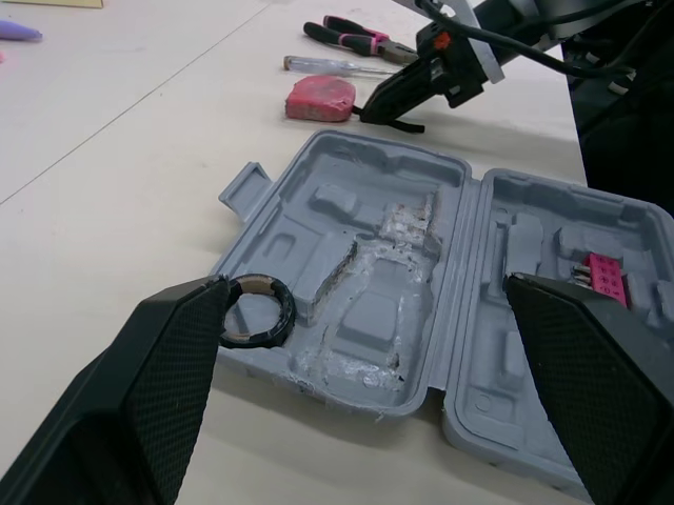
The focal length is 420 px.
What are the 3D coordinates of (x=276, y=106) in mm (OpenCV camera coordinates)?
(-55, -130, 370)

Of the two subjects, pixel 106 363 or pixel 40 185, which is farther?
pixel 40 185

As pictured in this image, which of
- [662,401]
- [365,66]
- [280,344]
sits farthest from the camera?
[365,66]

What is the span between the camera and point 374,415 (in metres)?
0.165

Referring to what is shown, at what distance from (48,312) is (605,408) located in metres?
0.245

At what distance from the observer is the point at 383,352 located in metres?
0.194

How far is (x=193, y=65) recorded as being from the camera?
422mm

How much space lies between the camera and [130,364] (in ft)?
0.201

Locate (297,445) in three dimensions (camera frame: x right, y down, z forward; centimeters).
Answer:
(-1.7, 8.1, 17.1)

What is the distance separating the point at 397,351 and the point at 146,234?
0.555 ft

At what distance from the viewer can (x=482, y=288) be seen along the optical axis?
218 mm

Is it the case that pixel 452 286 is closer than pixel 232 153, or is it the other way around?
pixel 452 286

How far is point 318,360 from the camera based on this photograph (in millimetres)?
191

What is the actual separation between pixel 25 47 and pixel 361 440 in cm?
52.9

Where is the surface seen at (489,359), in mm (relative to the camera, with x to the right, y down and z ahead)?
(71, 50, 191)

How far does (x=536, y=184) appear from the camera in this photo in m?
0.272

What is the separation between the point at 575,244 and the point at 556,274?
0.024 m

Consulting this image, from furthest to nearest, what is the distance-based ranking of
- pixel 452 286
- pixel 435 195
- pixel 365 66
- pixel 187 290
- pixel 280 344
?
pixel 365 66 > pixel 435 195 > pixel 452 286 > pixel 280 344 > pixel 187 290

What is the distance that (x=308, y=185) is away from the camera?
0.917 ft

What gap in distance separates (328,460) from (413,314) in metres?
0.081

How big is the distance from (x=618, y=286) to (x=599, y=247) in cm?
2.8

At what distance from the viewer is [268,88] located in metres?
0.392
